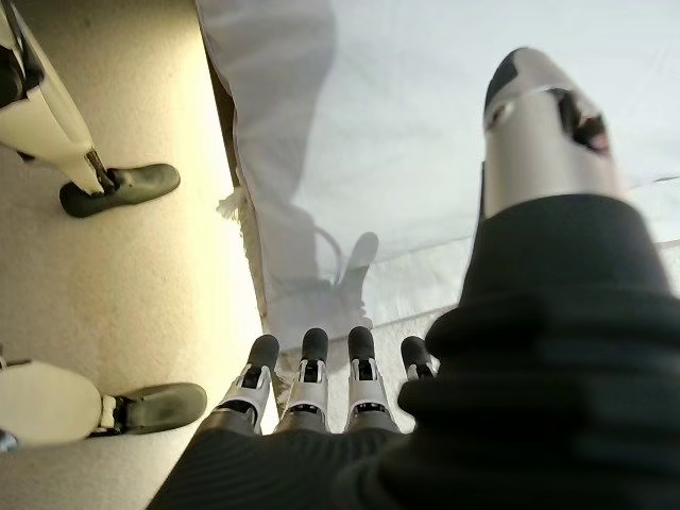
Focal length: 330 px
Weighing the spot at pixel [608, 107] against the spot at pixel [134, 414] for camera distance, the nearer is the spot at pixel [608, 107].
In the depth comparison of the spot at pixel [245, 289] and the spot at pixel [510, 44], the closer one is the spot at pixel [510, 44].
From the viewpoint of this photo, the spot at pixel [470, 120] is 0.229m away.
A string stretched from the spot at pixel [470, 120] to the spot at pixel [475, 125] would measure 0.005m.
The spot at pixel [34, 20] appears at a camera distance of 0.663m.
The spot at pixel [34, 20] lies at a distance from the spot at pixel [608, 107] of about 1.000m.
